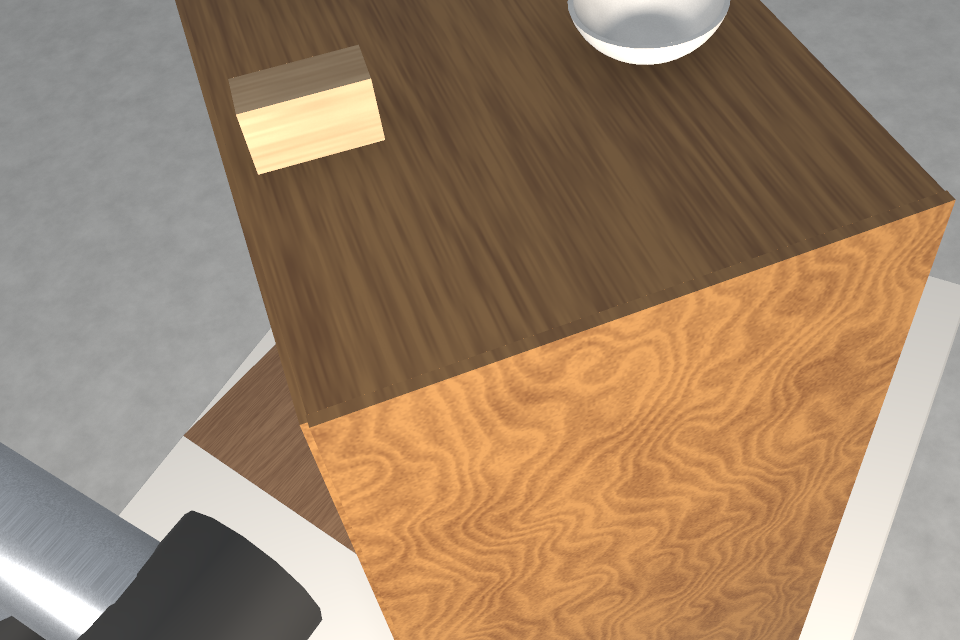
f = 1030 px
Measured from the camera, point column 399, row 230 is 49 cm away.
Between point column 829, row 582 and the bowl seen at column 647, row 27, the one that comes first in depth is the bowl seen at column 647, row 27.
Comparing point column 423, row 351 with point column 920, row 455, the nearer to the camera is point column 423, row 351.
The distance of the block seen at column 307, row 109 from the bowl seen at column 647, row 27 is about 20 cm.
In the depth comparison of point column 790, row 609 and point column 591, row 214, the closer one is point column 591, row 214.
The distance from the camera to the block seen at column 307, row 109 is 51 cm.
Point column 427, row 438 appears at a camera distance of 46 cm.
